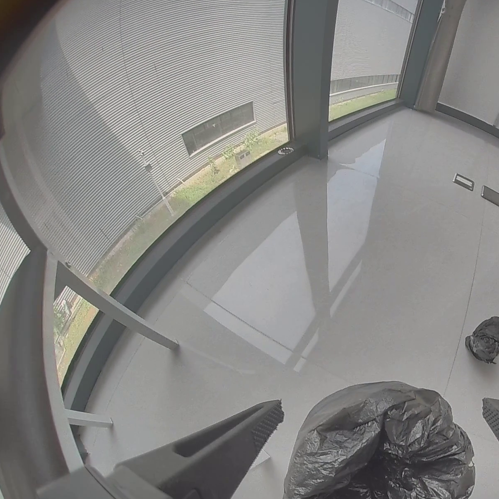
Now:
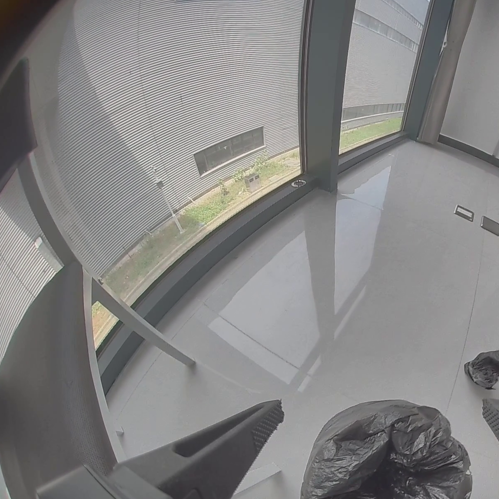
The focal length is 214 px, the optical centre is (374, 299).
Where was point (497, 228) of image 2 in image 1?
[498, 198]
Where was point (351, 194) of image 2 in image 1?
[345, 163]
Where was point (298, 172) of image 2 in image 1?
[285, 140]
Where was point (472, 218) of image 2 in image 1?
[472, 187]
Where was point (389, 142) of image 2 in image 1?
[383, 109]
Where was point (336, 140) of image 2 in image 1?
[326, 110]
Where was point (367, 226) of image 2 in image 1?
[359, 194]
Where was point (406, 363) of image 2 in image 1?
[402, 340]
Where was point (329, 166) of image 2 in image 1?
[318, 133]
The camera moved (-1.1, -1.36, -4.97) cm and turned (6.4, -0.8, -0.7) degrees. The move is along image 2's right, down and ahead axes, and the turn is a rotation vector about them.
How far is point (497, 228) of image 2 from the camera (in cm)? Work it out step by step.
In image 1: (498, 198)
Lens distortion: too large to triangulate
Depth by eye: about 109.8 cm
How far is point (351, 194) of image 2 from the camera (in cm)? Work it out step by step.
In image 1: (345, 163)
Lens distortion: too large to triangulate
Depth by eye: about 102.5 cm
